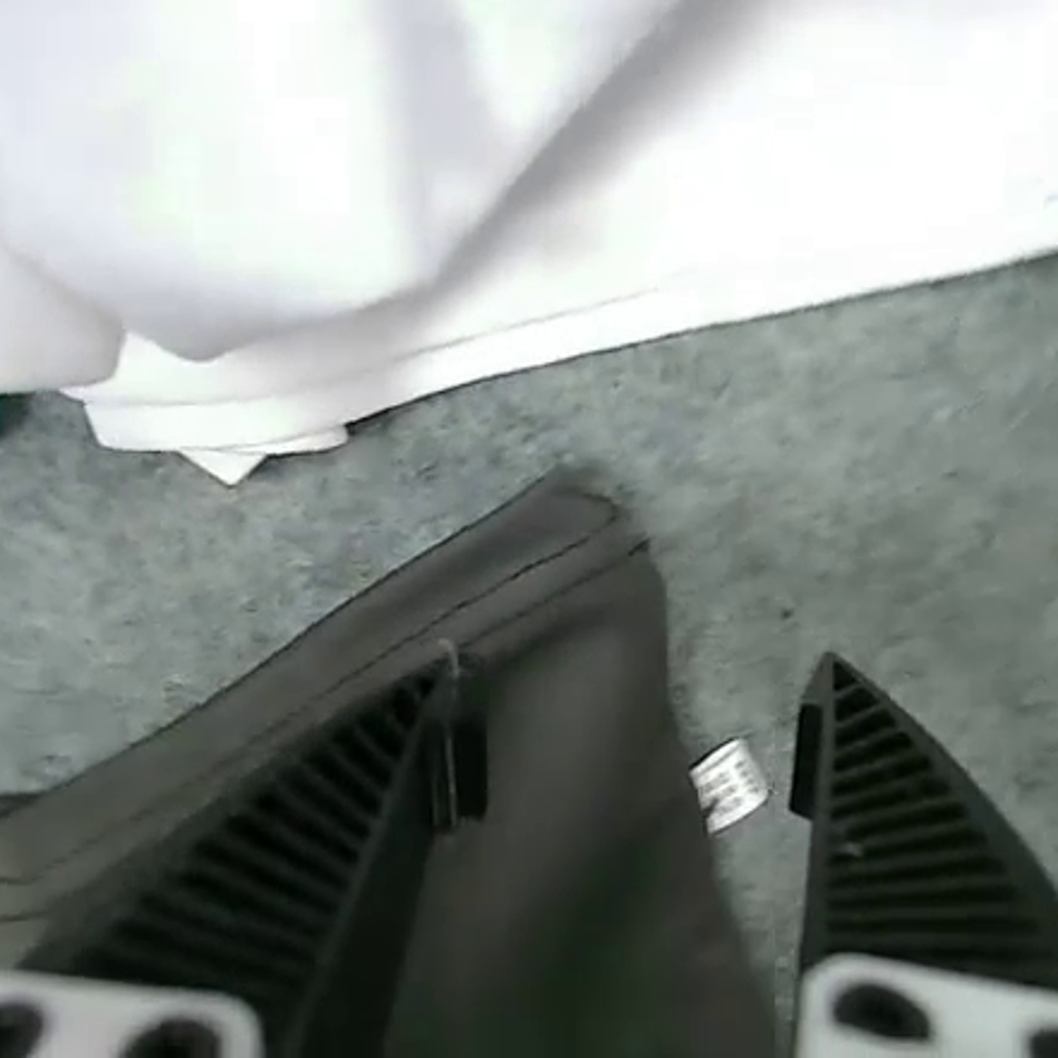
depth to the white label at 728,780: 21.4 centimetres
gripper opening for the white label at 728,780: 1.3 centimetres
